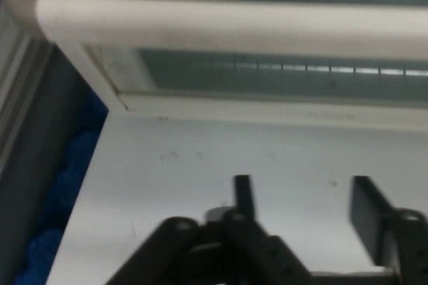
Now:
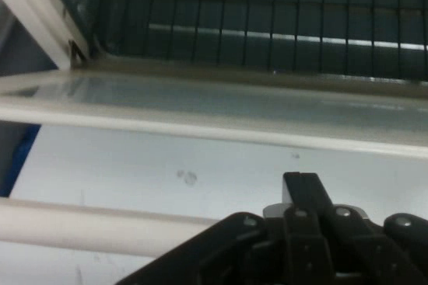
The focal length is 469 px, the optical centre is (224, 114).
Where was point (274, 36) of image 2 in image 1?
[309, 68]
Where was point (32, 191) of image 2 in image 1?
[88, 225]
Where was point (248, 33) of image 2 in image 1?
[284, 67]
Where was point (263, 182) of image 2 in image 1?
[306, 210]
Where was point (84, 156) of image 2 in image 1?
[134, 190]
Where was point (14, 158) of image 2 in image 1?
[54, 186]
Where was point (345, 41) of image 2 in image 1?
[377, 71]
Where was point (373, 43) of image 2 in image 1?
[404, 71]
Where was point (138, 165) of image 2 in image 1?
[186, 197]
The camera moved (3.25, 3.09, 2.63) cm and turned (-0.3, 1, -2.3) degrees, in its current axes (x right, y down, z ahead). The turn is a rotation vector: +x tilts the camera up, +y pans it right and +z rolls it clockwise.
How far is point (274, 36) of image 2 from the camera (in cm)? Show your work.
In image 1: (309, 68)
Lens distortion: small
Without the rotation = (309, 68) rotated by (0.3, -1, 2.3) degrees = (302, 69)
Shift in y = 69 − 36 = 33 px
Pixels from centre = 69 − 114 = -45 px
Depth = (focal length × move down − pixels from centre × move ahead) ÷ shift = (469 × 3.09 − (-45) × 2.63) ÷ 33 = (1449.21 − (-118.35)) ÷ 33 = 1567.56 ÷ 33 = 47.5 cm
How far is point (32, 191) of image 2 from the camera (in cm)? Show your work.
In image 1: (88, 225)
Lens distortion: small
Without the rotation = (88, 225) rotated by (0.3, -1, 2.3) degrees = (75, 217)
Shift in x = 75 − 32 = 43 px
Pixels from centre = 75 − 224 = -149 px
Depth = (focal length × move right − pixels from centre × move ahead) ÷ shift = (469 × 3.25 − (-149) × 2.63) ÷ 43 = (1524.25 − (-391.87)) ÷ 43 = 1916.12 ÷ 43 = 44.6 cm
